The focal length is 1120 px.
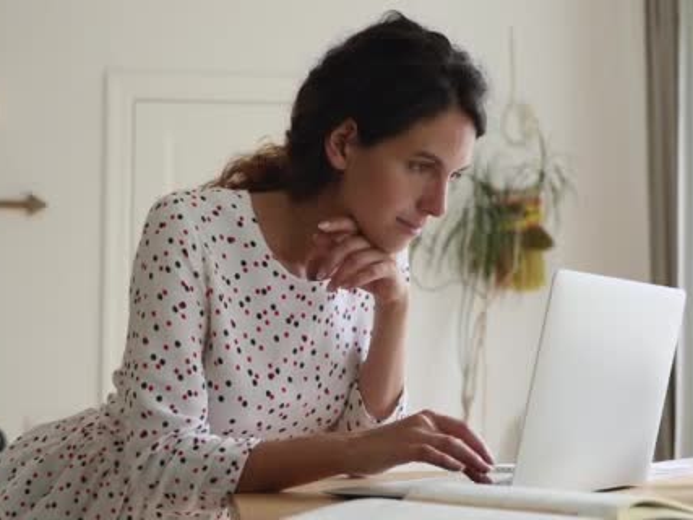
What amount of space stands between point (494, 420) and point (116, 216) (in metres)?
1.46

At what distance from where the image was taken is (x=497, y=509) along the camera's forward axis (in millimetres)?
940

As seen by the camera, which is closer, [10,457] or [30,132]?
[10,457]

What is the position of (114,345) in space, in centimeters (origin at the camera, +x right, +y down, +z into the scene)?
(-77, 28, 373)

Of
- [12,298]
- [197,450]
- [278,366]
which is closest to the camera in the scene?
[197,450]

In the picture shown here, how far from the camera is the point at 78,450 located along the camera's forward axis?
1499 mm

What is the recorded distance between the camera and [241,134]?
3.85m

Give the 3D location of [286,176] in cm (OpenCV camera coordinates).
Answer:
(-9, -12, 166)

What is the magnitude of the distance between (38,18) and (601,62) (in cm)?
197

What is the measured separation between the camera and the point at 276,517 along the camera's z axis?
1.03m

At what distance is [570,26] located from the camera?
13.2 ft

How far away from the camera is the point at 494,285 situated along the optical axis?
3879 millimetres

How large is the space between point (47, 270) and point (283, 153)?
7.31 ft

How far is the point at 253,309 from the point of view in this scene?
148 cm

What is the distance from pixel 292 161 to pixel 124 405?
0.47m

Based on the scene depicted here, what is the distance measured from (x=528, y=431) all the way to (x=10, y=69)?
10.0ft

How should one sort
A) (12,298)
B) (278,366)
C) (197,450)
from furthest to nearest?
(12,298), (278,366), (197,450)

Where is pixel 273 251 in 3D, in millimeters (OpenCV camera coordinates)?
(-100, -12, 1545)

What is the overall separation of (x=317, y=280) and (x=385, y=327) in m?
0.12

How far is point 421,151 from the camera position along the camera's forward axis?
1.45 meters

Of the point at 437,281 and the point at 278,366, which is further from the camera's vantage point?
the point at 437,281

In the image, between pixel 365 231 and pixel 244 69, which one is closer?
pixel 365 231

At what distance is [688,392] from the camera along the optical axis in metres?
3.40
